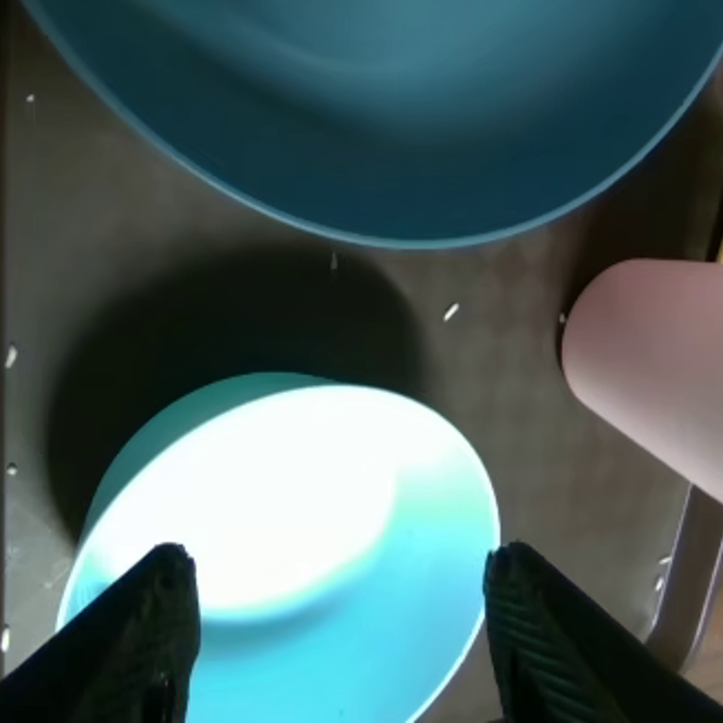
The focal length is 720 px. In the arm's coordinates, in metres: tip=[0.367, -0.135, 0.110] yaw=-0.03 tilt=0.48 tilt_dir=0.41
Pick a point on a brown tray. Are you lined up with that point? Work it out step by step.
Brown tray: at (106, 270)
Going straight down, the gripper lands at: (152, 352)
Error right in the picture ≈ -0.010 m
Error up in the picture ≈ 0.024 m
Picture right, in the arm's axes = (cos(yaw), sin(yaw)) = (cos(-0.03), sin(-0.03)) = (1.000, -0.030)
Picture up, in the arm's axes = (-sin(yaw), cos(yaw)) = (0.030, 1.000)
Move = error right × picture right + error up × picture up = -0.010 × (1.000, -0.030) + 0.024 × (0.030, 1.000) = (-0.009, 0.024) m
Target = tip + move = (0.367, -0.135) + (-0.009, 0.024) = (0.358, -0.111) m
Length of the move = √((-0.009)² + 0.024²) = 0.026 m
Lined up (within 0.02 m)? 0.026 ≥ 0.02, so no
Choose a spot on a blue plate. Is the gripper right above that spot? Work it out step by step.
Blue plate: at (411, 82)
Going straight down, the gripper lands at: (152, 352)
Error right in the picture ≈ 0.075 m
Error up in the picture ≈ 0.073 m
Picture right, in the arm's axes = (cos(yaw), sin(yaw)) = (cos(-0.03), sin(-0.03)) = (1.000, -0.030)
Picture up, in the arm's axes = (-sin(yaw), cos(yaw)) = (0.030, 1.000)
Move = error right × picture right + error up × picture up = 0.075 × (1.000, -0.030) + 0.073 × (0.030, 1.000) = (0.077, 0.071) m
Target = tip + move = (0.367, -0.135) + (0.077, 0.071) = (0.444, -0.064) m
Length of the move = √(0.077² + 0.071²) = 0.105 m
Lined up (within 0.02 m)? 0.105 ≥ 0.02, so no
